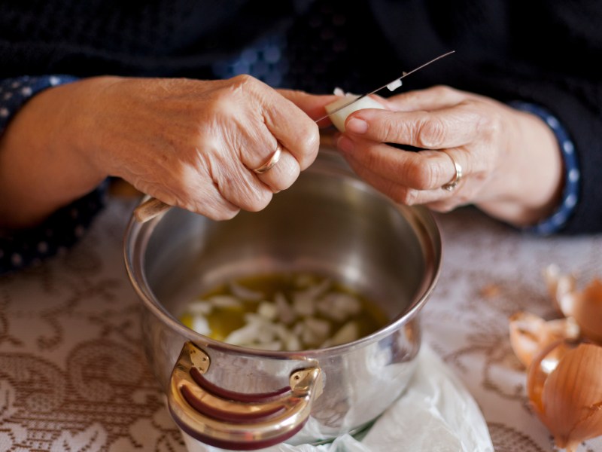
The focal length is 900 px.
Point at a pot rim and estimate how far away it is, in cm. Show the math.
Location: (157, 309)
Opposite edges: (135, 288), (439, 270)
Size in the image = sqrt((439 - 135)^2 + (288 - 270)^2) = 305 px
Real size: about 17.0 cm
Depth = focal length * real size / size in the image = 900 * 17.0 / 305 = 50.2 cm
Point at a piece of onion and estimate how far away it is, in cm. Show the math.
Location: (537, 334)
Opposite edges: (510, 339), (578, 326)
Size in the image = sqrt((578 - 510)^2 + (339 - 326)^2) = 69 px
Real size: about 4.3 cm
Depth = focal length * real size / size in the image = 900 * 4.3 / 69 = 56.1 cm
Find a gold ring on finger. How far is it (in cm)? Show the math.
Location: (456, 175)
Opposite edges: (451, 154), (451, 190)
Size in the image = 190 - 154 = 36 px
Real size: about 2.1 cm
Depth = focal length * real size / size in the image = 900 * 2.1 / 36 = 52.5 cm
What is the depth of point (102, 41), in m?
0.61
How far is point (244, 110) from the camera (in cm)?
46.9
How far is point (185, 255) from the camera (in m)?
0.59
